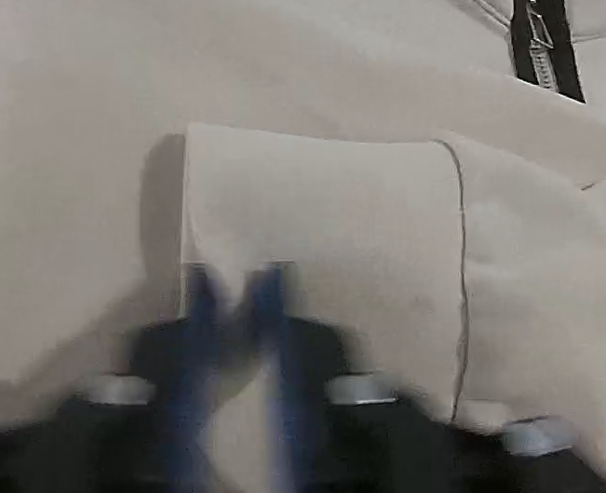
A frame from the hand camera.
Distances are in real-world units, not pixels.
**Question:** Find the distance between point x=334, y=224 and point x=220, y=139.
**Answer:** 1.3 in

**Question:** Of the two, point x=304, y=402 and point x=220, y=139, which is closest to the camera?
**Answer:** point x=304, y=402

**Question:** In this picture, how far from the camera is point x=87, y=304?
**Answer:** 4.5 in

